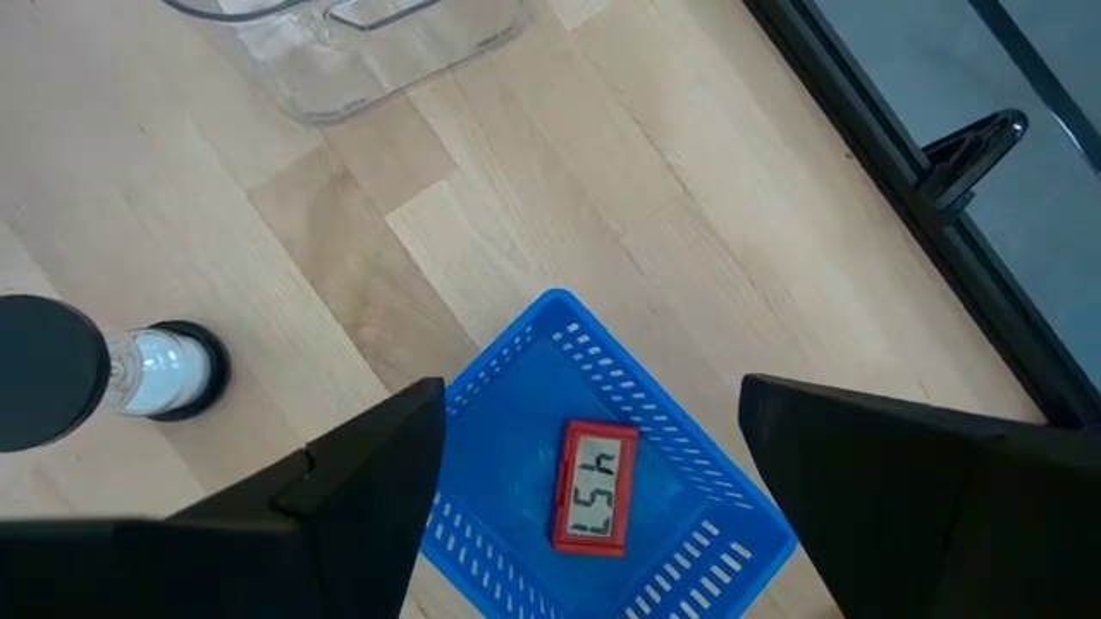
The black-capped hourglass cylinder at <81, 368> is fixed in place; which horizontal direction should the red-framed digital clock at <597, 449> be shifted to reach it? left
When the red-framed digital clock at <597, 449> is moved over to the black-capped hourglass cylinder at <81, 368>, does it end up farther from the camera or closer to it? closer
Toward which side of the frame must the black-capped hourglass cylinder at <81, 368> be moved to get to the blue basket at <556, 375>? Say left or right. right
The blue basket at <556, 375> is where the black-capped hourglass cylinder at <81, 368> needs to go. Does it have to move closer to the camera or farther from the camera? farther
